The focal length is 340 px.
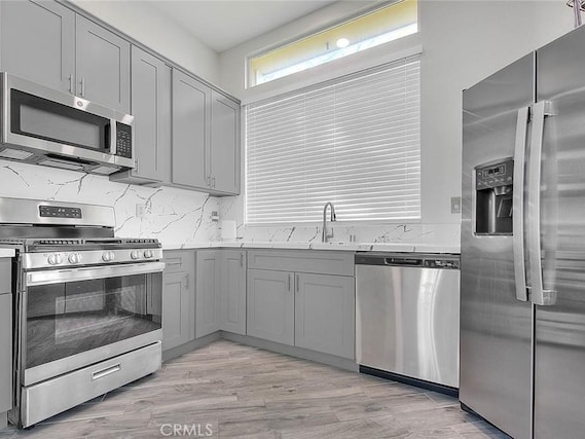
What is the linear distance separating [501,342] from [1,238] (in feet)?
9.59

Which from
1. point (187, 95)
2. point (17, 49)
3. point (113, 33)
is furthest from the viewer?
point (187, 95)

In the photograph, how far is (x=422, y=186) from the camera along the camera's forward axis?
112 inches

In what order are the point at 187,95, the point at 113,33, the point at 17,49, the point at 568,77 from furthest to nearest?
1. the point at 187,95
2. the point at 113,33
3. the point at 17,49
4. the point at 568,77

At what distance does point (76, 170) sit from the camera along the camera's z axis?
254 cm

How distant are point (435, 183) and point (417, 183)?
0.50 feet

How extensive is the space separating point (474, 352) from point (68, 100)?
9.49 feet

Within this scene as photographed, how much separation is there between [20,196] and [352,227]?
8.37ft

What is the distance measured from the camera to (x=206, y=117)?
337cm

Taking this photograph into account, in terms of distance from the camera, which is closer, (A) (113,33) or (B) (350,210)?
(A) (113,33)

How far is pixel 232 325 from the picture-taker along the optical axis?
319 cm

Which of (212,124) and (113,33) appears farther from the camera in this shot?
(212,124)

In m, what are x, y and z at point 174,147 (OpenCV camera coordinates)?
(-1.05, -0.64, 3.00)

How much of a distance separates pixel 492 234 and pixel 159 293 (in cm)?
221

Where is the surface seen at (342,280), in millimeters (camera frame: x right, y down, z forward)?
(379, 459, 2596)

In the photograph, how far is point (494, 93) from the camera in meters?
1.82

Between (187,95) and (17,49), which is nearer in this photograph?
(17,49)

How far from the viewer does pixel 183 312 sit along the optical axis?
286cm

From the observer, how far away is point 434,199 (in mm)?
2770

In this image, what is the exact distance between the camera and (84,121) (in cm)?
229

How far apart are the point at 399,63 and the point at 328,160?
1.03 meters

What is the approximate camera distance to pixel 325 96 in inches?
133

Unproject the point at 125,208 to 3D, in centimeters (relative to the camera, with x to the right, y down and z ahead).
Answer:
(-144, -10, 290)
